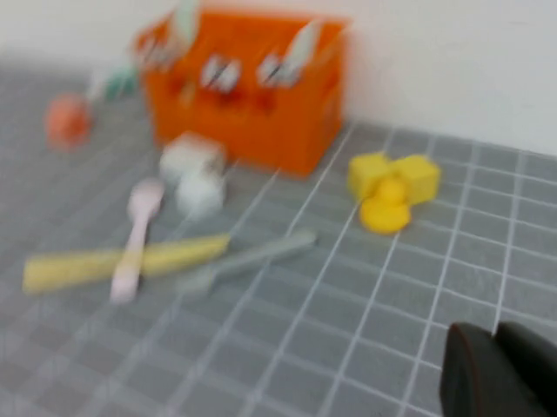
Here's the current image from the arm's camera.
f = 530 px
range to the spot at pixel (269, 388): 38.2 centimeters
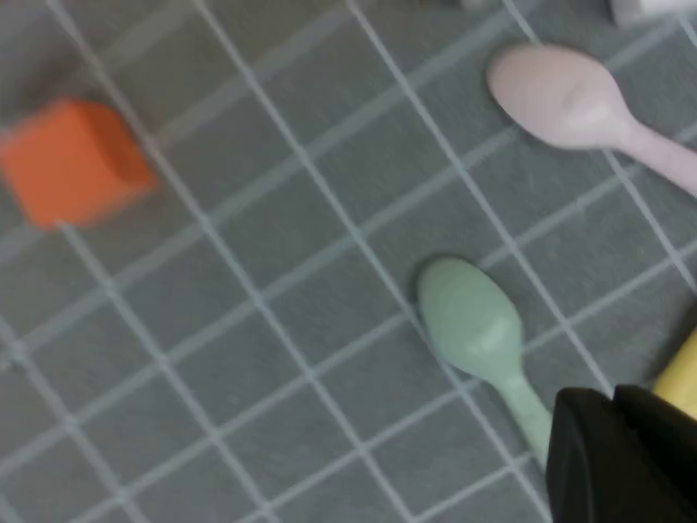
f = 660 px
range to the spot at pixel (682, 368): 26.3 centimeters
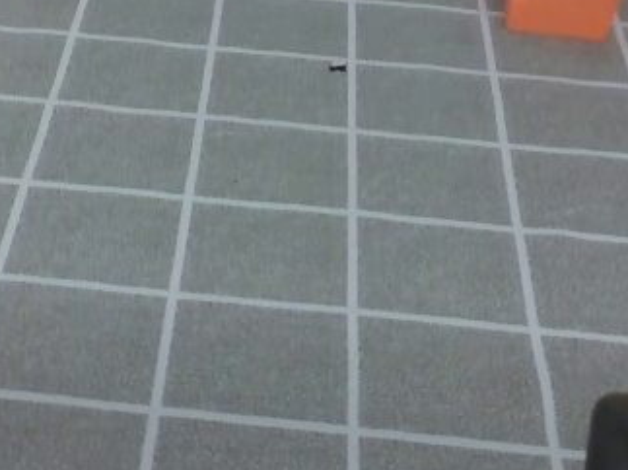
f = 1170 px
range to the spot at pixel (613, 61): 42.2 centimeters
